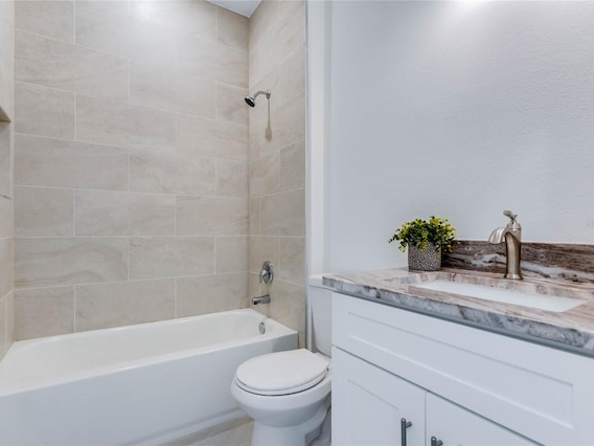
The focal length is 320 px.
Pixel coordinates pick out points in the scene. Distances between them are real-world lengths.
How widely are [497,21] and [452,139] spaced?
418 millimetres

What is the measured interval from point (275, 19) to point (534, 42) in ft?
5.43

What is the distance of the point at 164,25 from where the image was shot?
214cm

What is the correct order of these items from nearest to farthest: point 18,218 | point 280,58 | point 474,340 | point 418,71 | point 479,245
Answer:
1. point 474,340
2. point 479,245
3. point 418,71
4. point 18,218
5. point 280,58

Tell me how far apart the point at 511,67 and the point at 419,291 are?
0.88 m

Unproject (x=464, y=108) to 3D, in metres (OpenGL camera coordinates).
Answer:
(0.65, 0.44, -1.24)

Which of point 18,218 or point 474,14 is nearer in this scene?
point 474,14

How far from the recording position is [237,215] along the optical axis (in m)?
2.44

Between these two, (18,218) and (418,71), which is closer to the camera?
(418,71)

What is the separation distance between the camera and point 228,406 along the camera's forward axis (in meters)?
1.62

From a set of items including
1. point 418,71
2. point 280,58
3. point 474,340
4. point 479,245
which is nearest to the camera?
point 474,340

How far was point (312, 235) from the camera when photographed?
183 cm

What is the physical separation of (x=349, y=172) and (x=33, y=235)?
1.79m

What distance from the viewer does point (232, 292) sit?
2.41 meters

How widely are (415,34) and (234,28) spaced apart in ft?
5.09

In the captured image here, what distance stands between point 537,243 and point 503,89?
54 centimetres

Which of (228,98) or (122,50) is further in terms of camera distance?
(228,98)

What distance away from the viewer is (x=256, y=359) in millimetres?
1531

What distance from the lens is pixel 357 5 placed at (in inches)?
67.2

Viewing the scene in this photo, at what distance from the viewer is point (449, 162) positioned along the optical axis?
50.8 inches

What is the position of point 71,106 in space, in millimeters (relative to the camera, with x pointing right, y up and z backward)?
(-1332, 688, -1846)

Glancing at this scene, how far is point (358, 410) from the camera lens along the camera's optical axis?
92cm

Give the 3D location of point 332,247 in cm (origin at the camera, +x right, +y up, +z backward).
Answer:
(20, -14, -184)
